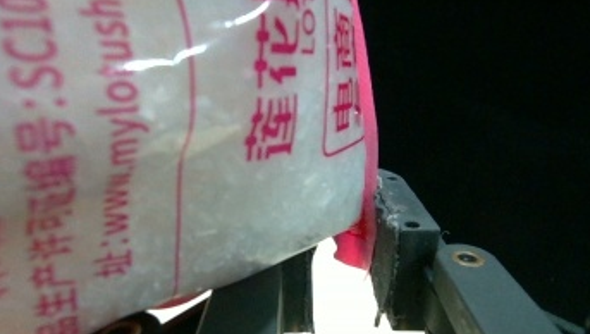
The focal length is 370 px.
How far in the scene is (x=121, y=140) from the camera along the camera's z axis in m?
0.047

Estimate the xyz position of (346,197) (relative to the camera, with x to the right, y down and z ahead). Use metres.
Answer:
(0.011, 0.006, 0.077)

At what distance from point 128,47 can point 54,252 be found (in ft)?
0.091

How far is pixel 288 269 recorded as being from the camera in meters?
0.078

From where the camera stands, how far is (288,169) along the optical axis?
6.5 cm

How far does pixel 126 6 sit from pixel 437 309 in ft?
0.238

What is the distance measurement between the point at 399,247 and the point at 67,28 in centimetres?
6.5

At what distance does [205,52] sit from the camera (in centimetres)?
5.1

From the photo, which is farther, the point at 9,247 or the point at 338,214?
the point at 338,214

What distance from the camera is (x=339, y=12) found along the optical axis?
0.213 feet

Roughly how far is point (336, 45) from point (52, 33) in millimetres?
42

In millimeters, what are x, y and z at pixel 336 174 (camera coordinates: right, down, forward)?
(8, 2, 73)

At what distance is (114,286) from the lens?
54 mm

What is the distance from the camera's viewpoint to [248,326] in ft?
0.184

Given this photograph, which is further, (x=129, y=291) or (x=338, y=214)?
(x=338, y=214)

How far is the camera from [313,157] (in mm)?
68

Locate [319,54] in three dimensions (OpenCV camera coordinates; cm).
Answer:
(0.4, -1.9, 6.2)

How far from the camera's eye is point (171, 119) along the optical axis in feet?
0.165

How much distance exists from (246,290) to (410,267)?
34mm
